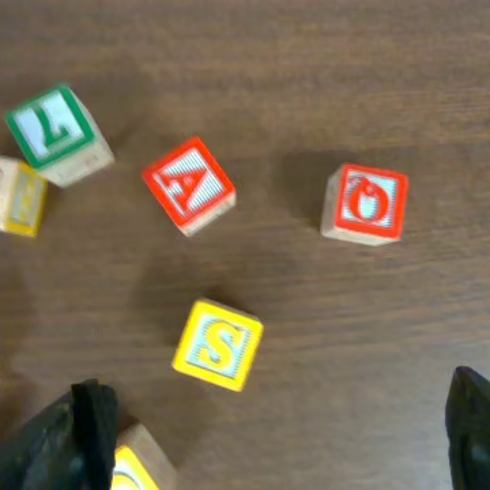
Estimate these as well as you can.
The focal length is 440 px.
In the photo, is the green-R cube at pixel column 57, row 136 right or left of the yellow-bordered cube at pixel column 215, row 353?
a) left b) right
a) left

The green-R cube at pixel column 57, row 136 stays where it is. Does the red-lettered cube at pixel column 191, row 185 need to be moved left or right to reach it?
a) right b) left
b) left

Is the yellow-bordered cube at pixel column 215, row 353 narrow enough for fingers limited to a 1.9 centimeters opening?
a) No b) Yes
a) No

